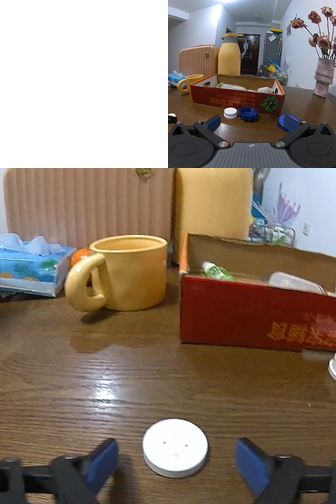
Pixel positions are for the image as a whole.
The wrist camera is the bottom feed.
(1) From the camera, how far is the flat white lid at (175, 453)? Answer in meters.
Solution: 0.161 m.
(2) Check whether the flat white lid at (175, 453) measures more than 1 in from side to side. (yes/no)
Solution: Yes.
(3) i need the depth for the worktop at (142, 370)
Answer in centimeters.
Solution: 23.6 cm.
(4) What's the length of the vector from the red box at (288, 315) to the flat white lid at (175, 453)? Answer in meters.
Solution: 0.167 m.
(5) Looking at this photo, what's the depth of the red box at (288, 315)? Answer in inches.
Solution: 9.4 in.
